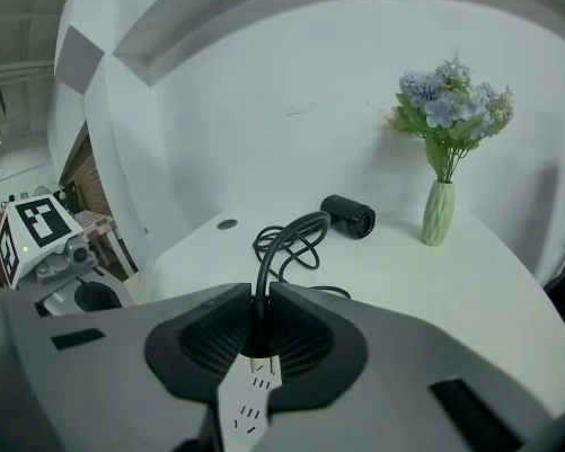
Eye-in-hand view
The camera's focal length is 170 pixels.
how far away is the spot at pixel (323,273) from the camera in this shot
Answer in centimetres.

approximately 30.3cm

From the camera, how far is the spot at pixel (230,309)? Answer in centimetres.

approximately 8.9cm

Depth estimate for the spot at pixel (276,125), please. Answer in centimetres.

approximately 41.3cm

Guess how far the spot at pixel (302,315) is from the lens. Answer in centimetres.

approximately 8.4cm

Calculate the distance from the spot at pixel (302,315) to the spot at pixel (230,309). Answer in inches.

approximately 1.5in

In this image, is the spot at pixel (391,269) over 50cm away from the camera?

nope

